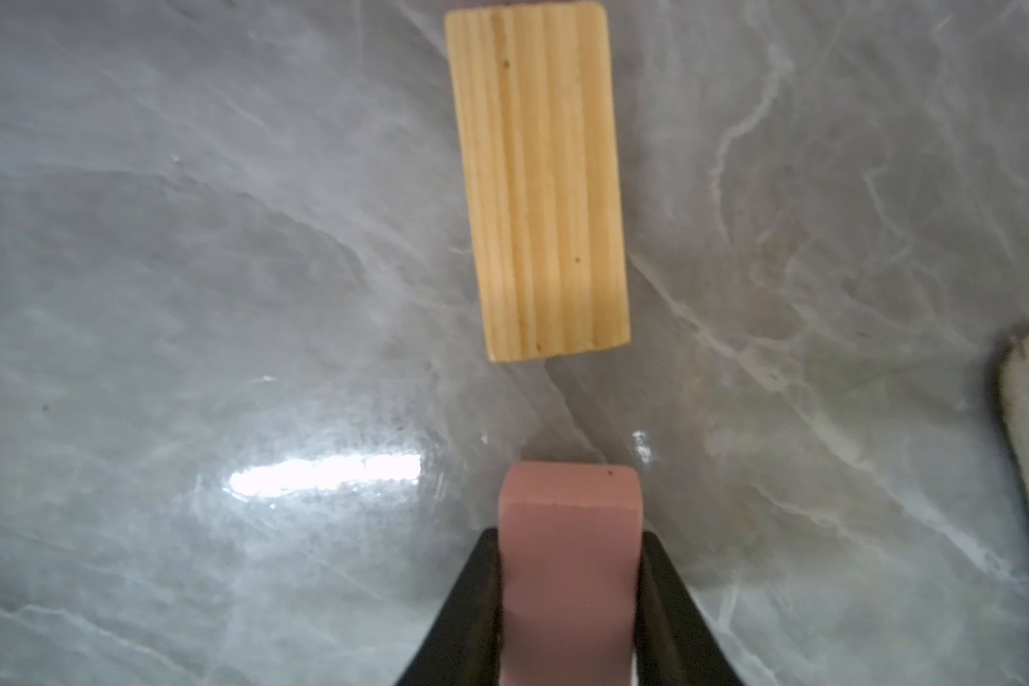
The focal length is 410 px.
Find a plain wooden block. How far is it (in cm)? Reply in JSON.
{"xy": [528, 55], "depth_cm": 7.3}
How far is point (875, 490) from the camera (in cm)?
11.3
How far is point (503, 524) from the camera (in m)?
0.084
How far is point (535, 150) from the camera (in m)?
0.076
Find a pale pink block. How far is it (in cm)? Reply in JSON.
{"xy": [569, 508], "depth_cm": 8.3}
